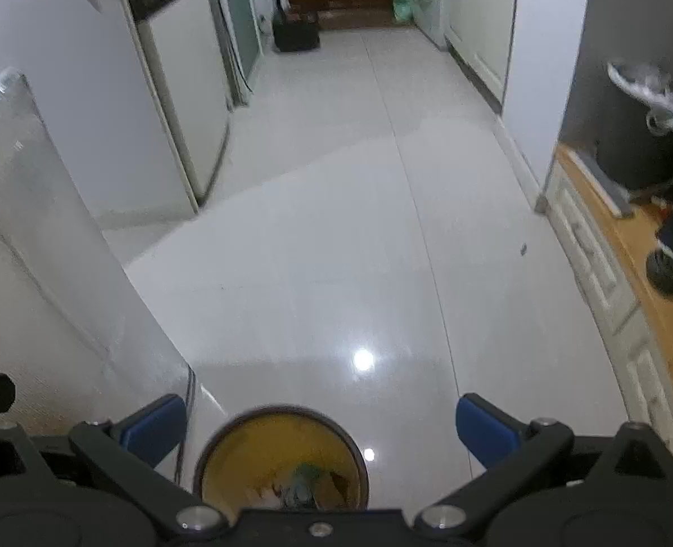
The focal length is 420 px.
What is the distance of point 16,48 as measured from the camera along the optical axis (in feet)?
2.422

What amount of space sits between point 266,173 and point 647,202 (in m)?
1.153

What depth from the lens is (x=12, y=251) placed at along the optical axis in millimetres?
360

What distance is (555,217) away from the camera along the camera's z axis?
42.72 inches

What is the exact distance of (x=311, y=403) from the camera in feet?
2.791

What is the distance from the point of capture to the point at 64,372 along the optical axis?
17.03 inches

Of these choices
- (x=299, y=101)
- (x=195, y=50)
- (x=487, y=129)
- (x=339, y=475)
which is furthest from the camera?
(x=299, y=101)

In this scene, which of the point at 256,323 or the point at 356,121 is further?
the point at 356,121

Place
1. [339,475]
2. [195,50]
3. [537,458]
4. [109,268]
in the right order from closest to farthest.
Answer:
[537,458], [109,268], [339,475], [195,50]

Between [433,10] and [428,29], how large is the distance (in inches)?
7.43

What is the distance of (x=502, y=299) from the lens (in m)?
0.980

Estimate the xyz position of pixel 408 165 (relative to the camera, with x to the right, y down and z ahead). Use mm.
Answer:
(239, -360, 1348)

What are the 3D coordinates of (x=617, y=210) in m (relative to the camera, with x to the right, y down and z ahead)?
(0.644, -0.153, 0.798)

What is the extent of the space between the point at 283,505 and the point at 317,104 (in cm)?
151.5

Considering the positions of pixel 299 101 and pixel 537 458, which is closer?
pixel 537 458

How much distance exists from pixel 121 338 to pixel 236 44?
1436mm

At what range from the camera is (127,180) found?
1133 mm

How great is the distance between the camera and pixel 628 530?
0.042 metres

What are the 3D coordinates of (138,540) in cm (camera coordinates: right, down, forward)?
(-2.7, 3.6, 4.4)

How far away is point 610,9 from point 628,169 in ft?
1.277

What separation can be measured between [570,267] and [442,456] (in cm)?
63.7

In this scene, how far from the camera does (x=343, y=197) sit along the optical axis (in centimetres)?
125.9
